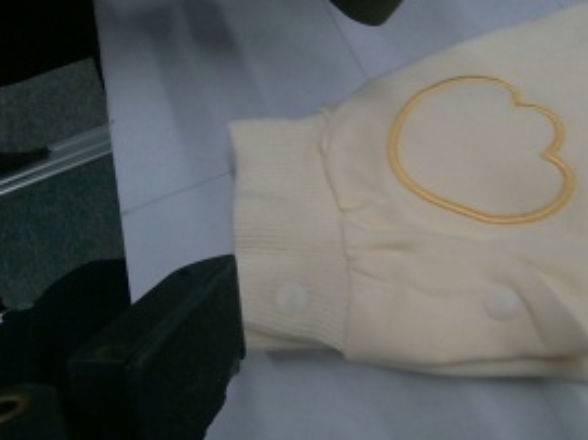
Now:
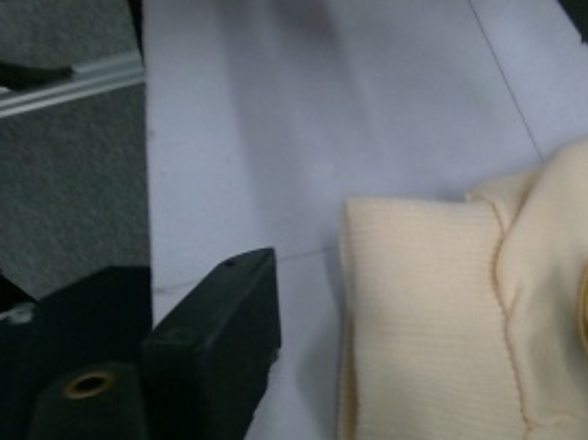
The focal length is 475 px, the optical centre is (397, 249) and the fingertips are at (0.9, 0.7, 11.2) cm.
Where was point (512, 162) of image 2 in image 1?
[350, 90]
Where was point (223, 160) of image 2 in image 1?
[163, 129]
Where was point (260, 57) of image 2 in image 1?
[183, 62]
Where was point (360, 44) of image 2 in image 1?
[251, 45]
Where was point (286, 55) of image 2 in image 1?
[200, 59]
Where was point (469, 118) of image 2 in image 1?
[324, 76]
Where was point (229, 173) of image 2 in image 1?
[168, 136]
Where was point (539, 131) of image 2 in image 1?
[371, 75]
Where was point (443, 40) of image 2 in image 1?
[306, 34]
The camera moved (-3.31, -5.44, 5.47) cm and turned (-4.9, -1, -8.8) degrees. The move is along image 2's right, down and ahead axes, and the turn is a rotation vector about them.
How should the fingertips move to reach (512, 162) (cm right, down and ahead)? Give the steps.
Same point in image 1: (350, 90)
Lens distortion: small
With the camera's turn undone = (350, 90) rotated by (4.9, 1, 8.8) degrees = (386, 39)
Shift in x = 386 - 512 = -126 px
Pixels from centre = 386 - 397 = -11 px
Depth = (focal length × move right - pixels from centre × move ahead) / shift = (475 × (-3.31) - (-11) × 5.47) / (-126) = (-1572.25 - (-60.17)) / (-126) = -1512.08 / (-126) = 12.0 cm
Right of the camera = (x - centre x) × depth / focal length = (512 - 397) × 12.0 / 475 = 2.9 cm
Down from the camera = (y - centre y) × depth / focal length = (162 - 249) × 12.0 / 475 = -2.2 cm
From the fingertips = (right, down, depth) - fingertips = (2.9, -2.2, 12.0) - (0.9, 0.7, 11.2) = (2.0, -2.9, 0.8) cm
Would the fingertips close on that exact spot? no
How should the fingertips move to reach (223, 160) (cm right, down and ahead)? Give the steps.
Same point in image 1: (163, 129)
Lens distortion: small
With the camera's turn undone = (163, 129) rotated by (4.9, 1, 8.8) degrees = (191, 51)
Shift in y = 51 - 160 = -109 px
Pixels from centre = 51 - 249 = -198 px
Depth = (focal length × move down - pixels from centre × move ahead) / shift = (475 × (-5.44) - (-198) × 5.47) / (-109) = (-2584 - (-1083.06)) / (-109) = -1500.94 / (-109) = 13.8 cm
Right of the camera = (x - centre x) × depth / focal length = (223 - 397) × 13.8 / 475 = -5.1 cm
Down from the camera = (y - centre y) × depth / focal length = (160 - 249) × 13.8 / 475 = -2.6 cm
From the fingertips = (right, down, depth) - fingertips = (-5.1, -2.6, 13.8) - (0.9, 0.7, 11.2) = (-6.0, -3.3, 2.6) cm
Would the fingertips close on that exact spot? no
